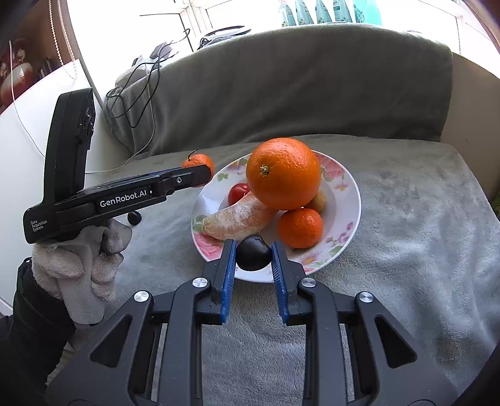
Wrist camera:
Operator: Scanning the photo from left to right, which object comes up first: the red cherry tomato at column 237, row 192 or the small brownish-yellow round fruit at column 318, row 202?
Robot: The red cherry tomato.
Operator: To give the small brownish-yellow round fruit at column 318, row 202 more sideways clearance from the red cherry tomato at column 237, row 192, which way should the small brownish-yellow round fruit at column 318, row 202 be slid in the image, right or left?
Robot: Right.
